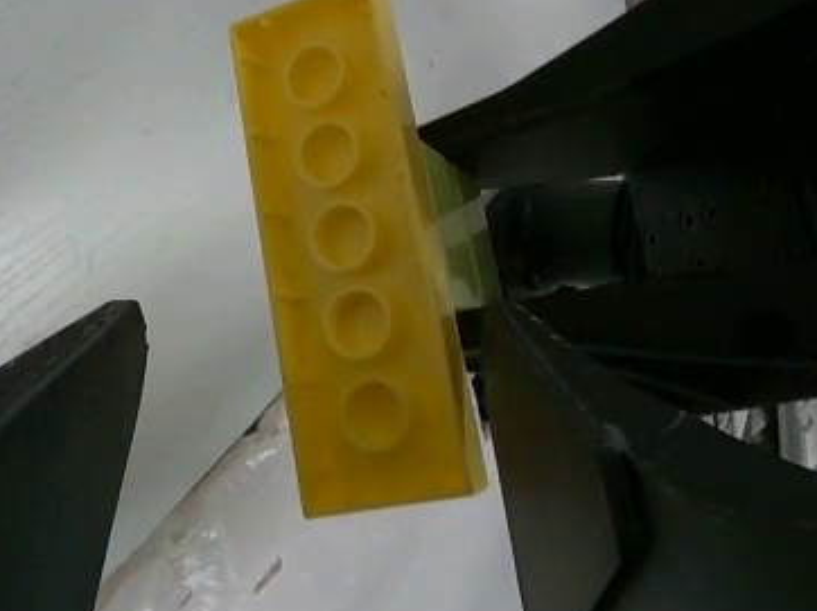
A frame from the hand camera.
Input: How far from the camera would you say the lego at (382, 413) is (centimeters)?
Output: 15.0 cm
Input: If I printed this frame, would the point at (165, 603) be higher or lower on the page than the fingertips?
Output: lower
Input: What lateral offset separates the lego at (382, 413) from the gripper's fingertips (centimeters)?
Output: right: 1.0 cm
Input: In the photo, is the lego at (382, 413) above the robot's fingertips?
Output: no
